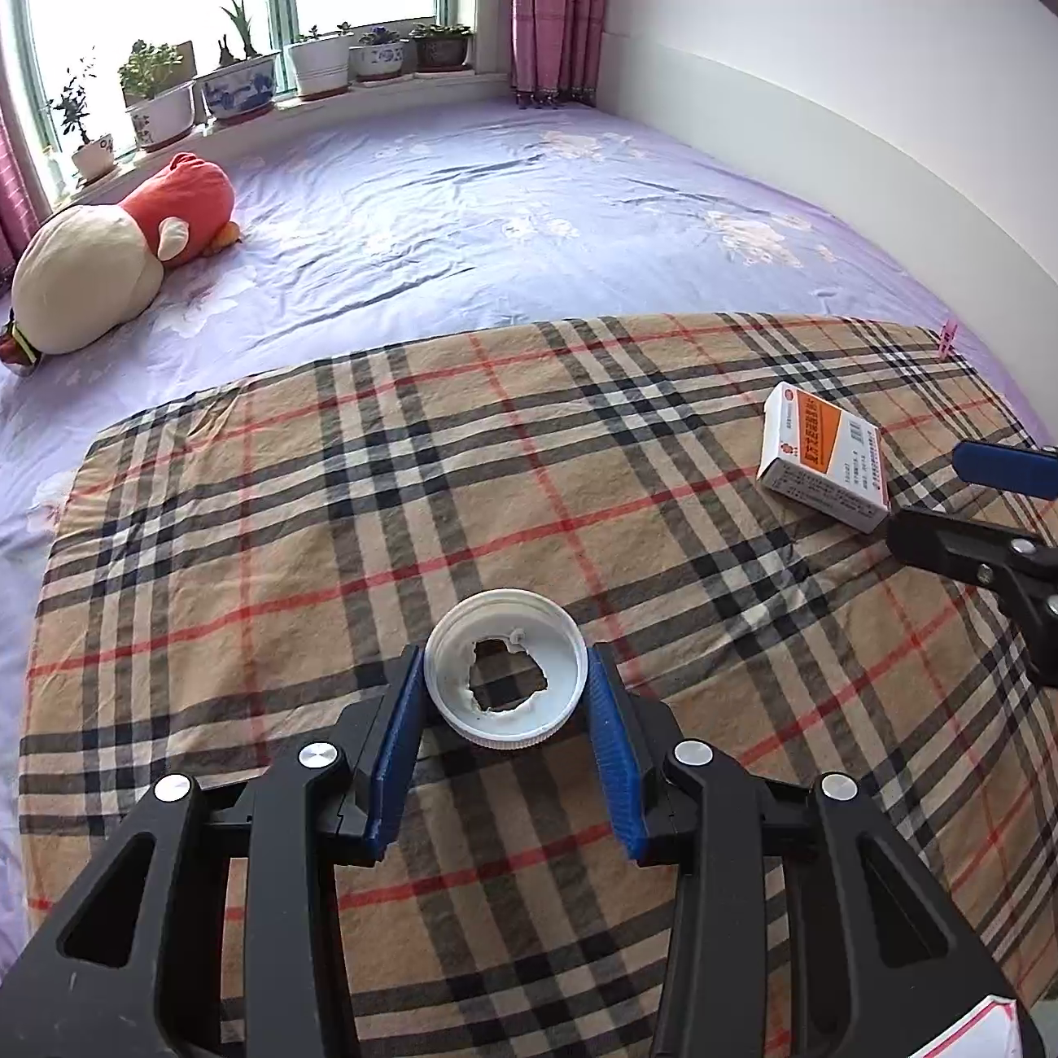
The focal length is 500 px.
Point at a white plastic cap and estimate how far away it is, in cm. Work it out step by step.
Location: (504, 636)
Opposite edges: (442, 715), (572, 619)
Size in the image = √((572 - 442)² + (715 - 619)²) = 162 px
Physical size ≈ 4.1 cm
Distance from the camera = focal length × physical size / size in the image = 500 × 4.1 / 162 = 12.7 cm
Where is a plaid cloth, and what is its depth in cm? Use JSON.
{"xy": [346, 570], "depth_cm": 14.5}
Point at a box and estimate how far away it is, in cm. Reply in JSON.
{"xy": [822, 455], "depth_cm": 15.2}
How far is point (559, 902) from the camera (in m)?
0.094
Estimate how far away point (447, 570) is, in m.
0.145
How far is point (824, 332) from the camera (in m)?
0.234
